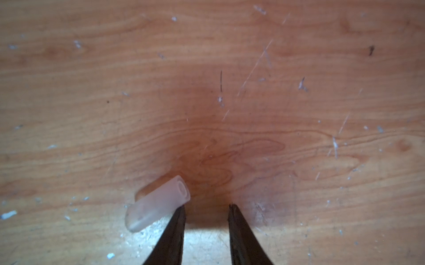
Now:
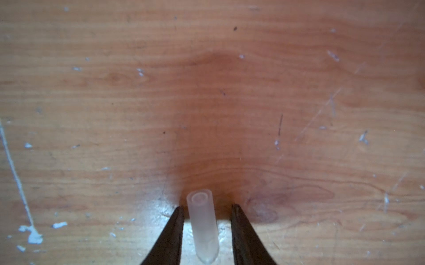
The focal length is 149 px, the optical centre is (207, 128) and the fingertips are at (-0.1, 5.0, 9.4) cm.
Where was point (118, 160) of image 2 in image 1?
[64, 136]
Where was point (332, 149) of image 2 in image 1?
[274, 100]
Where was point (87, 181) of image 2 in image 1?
[34, 163]
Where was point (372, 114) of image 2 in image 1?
[306, 61]
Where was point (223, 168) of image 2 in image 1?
[172, 132]
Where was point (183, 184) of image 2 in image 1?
[134, 153]
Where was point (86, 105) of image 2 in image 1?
[26, 82]
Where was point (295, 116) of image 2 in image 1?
[234, 71]
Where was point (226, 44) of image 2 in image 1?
[157, 8]
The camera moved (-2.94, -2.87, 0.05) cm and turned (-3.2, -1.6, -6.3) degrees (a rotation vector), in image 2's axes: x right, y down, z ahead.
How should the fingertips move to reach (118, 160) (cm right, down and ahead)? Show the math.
Match in image 1: (64, 136)
Lens distortion: small
Without the rotation = (64, 136) rotated by (3.2, 1.6, 6.3) degrees = (72, 112)
Parallax in y = 112 - 160 = -48 px
Pixels from centre = 112 - 128 = -16 px
Depth = (focal length * move down - pixels from centre * move ahead) / parallax = (149 * (-2.87) - (-16) * 0.05) / (-48) = (-427.63 - (-0.8)) / (-48) = -426.83 / (-48) = 8.9 cm
Right of the camera = (x - centre x) * depth / focal length = (118 - 207) * 8.9 / 149 = -5.3 cm
Down from the camera = (y - centre y) * depth / focal length = (160 - 128) * 8.9 / 149 = 1.9 cm
From the fingertips = (right, down, depth) - fingertips = (-5.3, 1.9, 8.9) - (-0.1, 5.0, 9.4) = (-5.2, -3.1, -0.5) cm
Between the fingers? no
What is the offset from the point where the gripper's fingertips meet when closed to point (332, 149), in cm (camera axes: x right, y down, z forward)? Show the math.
Match in image 1: (274, 100)
Lens distortion: small
Without the rotation = (274, 100) rotated by (3.2, 1.6, 6.3) degrees = (283, 99)
Parallax in y = 99 - 149 = -50 px
Pixels from centre = 99 - 128 = -29 px
Depth = (focal length * move down - pixels from centre * move ahead) / parallax = (149 * (-2.87) - (-29) * 0.05) / (-50) = (-427.63 - (-1.45)) / (-50) = -426.18 / (-50) = 8.5 cm
Right of the camera = (x - centre x) * depth / focal length = (332 - 207) * 8.5 / 149 = 7.1 cm
Down from the camera = (y - centre y) * depth / focal length = (149 - 128) * 8.5 / 149 = 1.2 cm
From the fingertips = (right, down, depth) - fingertips = (7.1, 1.2, 8.5) - (-0.1, 5.0, 9.4) = (7.2, -3.8, -0.9) cm
Between the fingers? no
